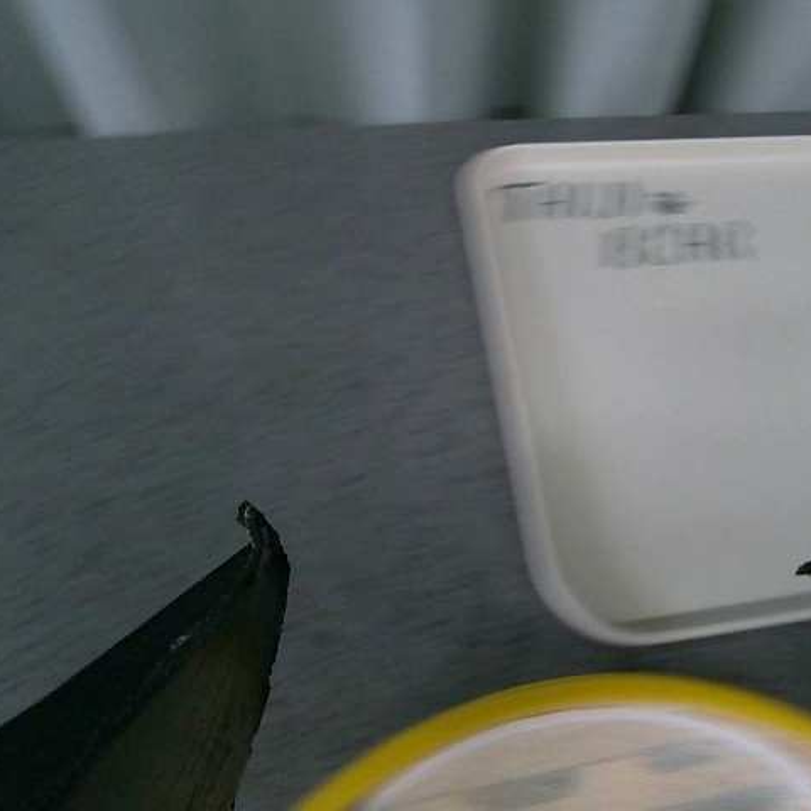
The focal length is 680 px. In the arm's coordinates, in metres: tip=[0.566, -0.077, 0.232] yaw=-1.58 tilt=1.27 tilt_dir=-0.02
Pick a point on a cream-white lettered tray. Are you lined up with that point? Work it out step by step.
Cream-white lettered tray: pixel (674, 435)
Where the gripper would land, going straight down: (525, 719)
Error right in the picture ≈ 0.067 m
Error up in the picture ≈ 0.129 m
Picture right, in the arm's axes = (cos(yaw), sin(yaw)) = (cos(-1.58), sin(-1.58)) = (-0.009, -1.000)
Picture up, in the arm's axes = (-sin(yaw), cos(yaw)) = (1.000, -0.009)
Move = error right × picture right + error up × picture up = 0.067 × (-0.009, -1.000) + 0.129 × (1.000, -0.009) = (0.128, -0.068) m
Goal = tip + move = (0.566, -0.077) + (0.128, -0.068) = (0.694, -0.145) m
Distance to move = √(0.128² + (-0.068)²) = 0.145 m
Lined up (within 0.02 m)? 0.145 ≥ 0.02, so no
